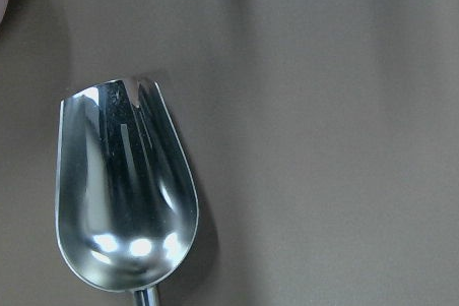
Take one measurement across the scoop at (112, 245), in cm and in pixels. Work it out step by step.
Real size ≈ 8.6 cm
Edges: (59, 245), (190, 245)
Size in pixels = 190 − 59 = 131 px
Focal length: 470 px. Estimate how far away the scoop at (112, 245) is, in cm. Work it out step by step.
Distance = focal length × real size ÷ size in pixels = 470 × 8.6 ÷ 131 = 30.9 cm
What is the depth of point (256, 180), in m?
0.344
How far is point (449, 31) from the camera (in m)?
0.331
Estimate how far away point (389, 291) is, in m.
0.345
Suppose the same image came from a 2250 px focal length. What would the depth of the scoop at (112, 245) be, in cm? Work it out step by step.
Distance = focal length × real size ÷ size in pixels = 2250 × 8.6 ÷ 131 = 147.7 cm
